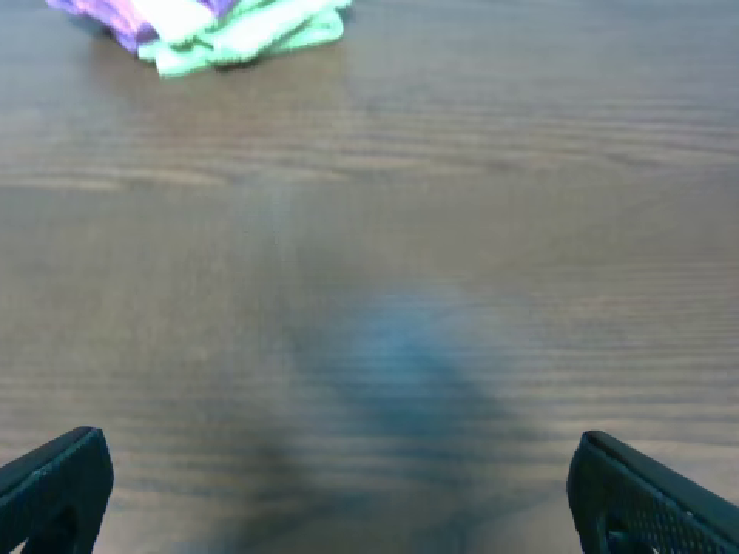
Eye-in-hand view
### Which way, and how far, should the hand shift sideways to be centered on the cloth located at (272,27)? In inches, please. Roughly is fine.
Looks like 2 inches to the left.

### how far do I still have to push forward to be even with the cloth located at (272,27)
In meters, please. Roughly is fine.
The cloth located at (272,27) is 0.34 meters ahead.

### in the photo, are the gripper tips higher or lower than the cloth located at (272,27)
In the photo, the gripper tips appear lower than the cloth located at (272,27).

